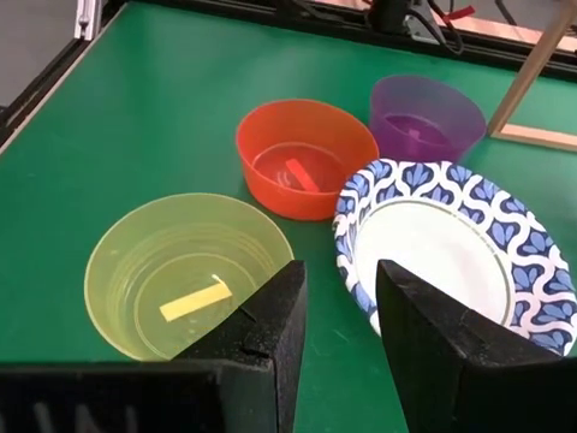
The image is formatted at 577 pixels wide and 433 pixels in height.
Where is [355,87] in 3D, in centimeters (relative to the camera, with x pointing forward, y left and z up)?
(46.7, -8.0, 15.5)

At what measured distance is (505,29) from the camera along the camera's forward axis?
0.640 m

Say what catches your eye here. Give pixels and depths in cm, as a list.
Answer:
- red bowl [297,154]: 37.2 cm
- yellow bowl [185,280]: 27.6 cm
- purple bowl [426,118]: 42.7 cm

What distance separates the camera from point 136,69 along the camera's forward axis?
433 mm

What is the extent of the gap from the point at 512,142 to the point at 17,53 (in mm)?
2008

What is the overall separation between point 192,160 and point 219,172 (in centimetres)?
2.7

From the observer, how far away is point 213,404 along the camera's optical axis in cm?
3.6

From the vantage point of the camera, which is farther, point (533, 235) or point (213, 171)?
point (213, 171)

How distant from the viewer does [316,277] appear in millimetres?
293

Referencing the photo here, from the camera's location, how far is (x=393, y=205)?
0.323 m

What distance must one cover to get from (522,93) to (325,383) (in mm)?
358

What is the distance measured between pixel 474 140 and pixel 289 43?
0.901 feet

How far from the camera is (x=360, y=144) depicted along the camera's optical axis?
0.351m

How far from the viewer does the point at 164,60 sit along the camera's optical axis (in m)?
0.450

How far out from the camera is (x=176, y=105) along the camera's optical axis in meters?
0.402

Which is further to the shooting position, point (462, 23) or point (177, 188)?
point (462, 23)

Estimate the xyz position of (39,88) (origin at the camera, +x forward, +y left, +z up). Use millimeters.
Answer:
(393, 240, 124)

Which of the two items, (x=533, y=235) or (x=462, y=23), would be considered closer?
(x=533, y=235)
